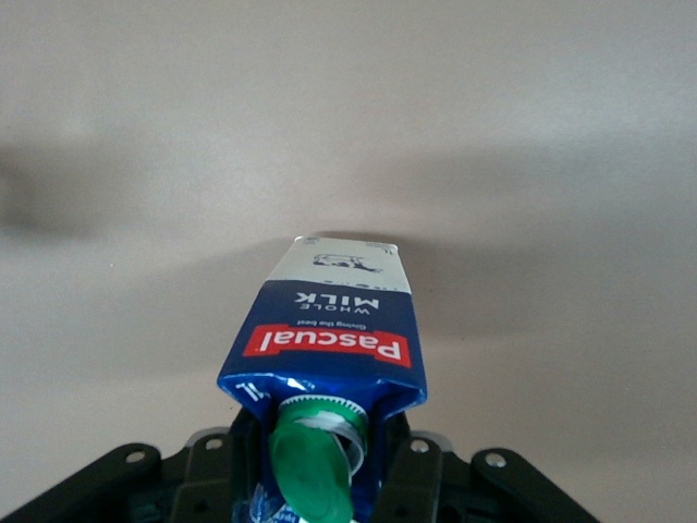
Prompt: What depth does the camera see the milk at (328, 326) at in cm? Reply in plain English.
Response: Somewhere near 16.5 cm.

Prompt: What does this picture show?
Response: It shows a gripper with black fingers around a carton of whole milk against a plain pale surface.

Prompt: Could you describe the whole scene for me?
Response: A blue and white carton of Pascual whole milk with a green cap is held between the black fingers of a gripper. Behind it is a plain, pale grey surface with some soft shadows. The printing on the carton appears upside down from this view.

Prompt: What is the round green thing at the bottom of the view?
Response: It is a screw cap.

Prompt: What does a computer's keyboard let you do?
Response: It lets you type text and give commands to the computer.

